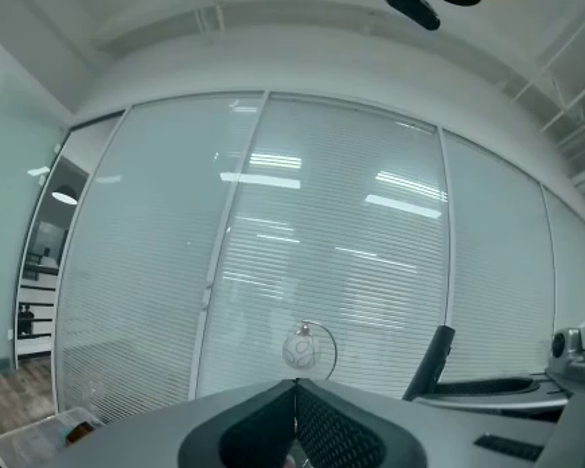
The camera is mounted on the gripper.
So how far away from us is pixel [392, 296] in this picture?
78.8 cm
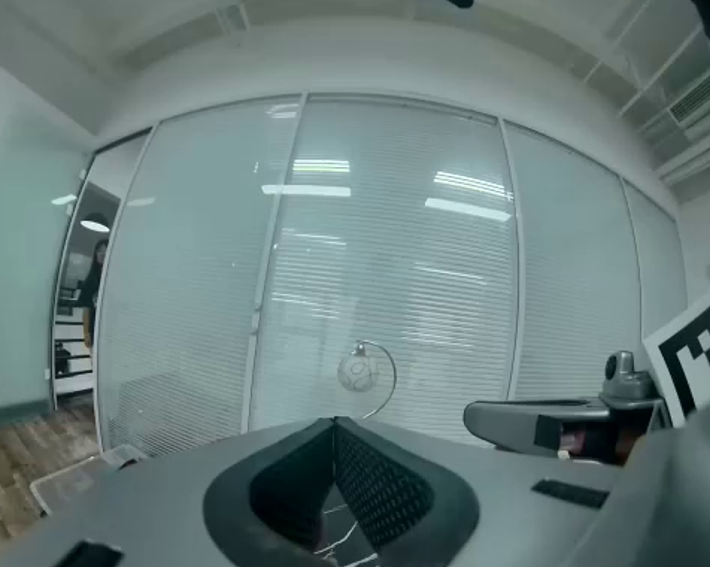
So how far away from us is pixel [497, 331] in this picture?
84.1 cm
